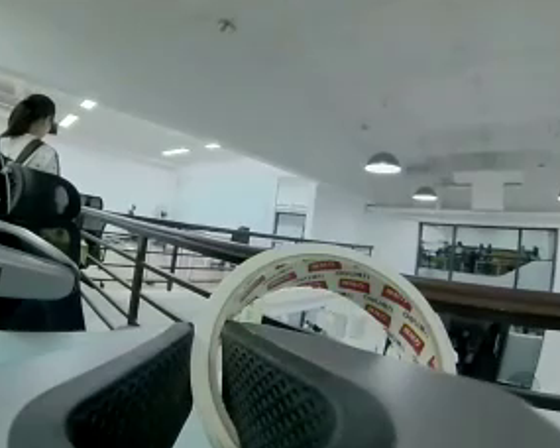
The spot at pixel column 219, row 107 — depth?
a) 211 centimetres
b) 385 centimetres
b
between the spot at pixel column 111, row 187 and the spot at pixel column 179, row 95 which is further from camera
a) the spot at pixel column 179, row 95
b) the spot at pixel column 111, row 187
b
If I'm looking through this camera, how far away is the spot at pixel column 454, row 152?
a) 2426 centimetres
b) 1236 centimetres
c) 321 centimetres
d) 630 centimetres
d
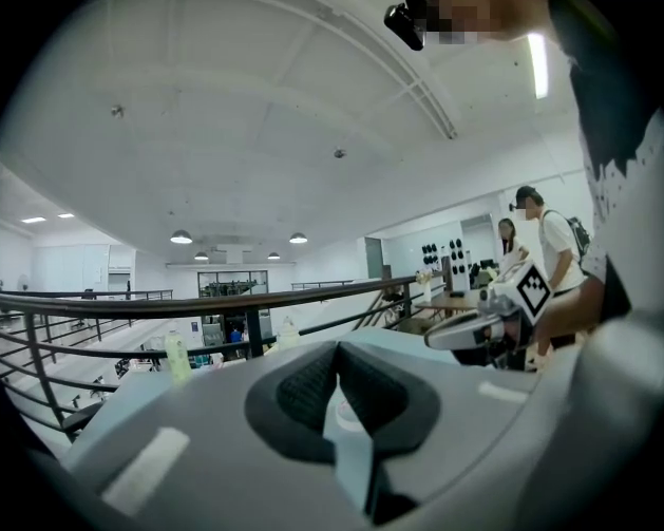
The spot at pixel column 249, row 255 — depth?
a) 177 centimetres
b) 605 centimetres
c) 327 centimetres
b
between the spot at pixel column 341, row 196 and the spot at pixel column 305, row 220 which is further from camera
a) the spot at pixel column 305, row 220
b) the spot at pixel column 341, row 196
a
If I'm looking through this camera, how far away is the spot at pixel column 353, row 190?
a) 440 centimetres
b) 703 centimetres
a
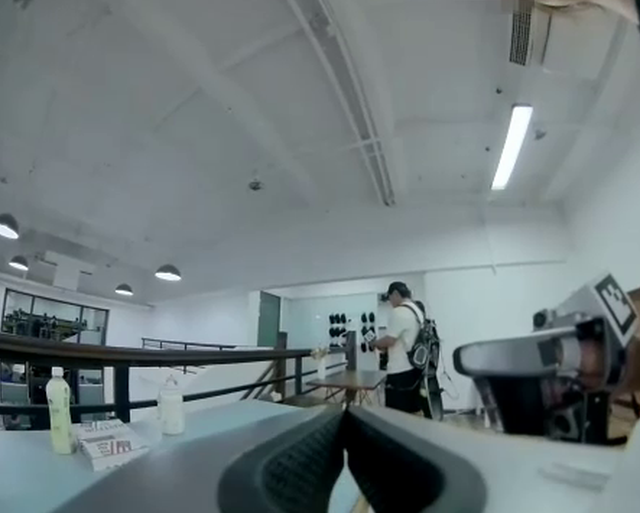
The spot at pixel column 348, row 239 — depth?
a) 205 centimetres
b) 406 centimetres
b
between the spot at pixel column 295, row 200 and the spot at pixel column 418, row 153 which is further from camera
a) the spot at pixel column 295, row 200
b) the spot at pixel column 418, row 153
a
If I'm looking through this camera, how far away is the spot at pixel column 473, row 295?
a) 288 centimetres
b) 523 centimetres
a
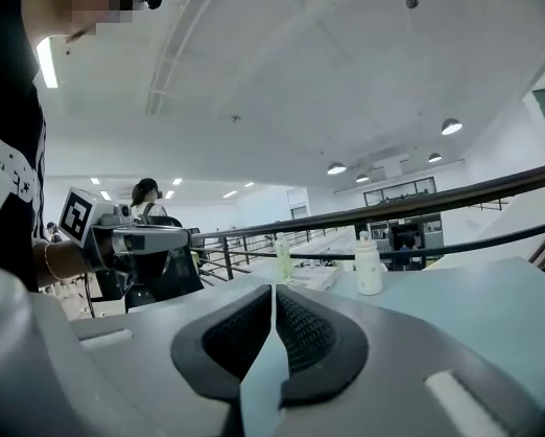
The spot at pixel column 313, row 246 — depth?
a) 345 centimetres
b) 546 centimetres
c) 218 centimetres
b
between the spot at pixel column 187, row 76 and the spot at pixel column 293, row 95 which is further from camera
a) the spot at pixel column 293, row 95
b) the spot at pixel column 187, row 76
a
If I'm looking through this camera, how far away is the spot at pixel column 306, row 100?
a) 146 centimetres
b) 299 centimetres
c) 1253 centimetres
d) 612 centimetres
b
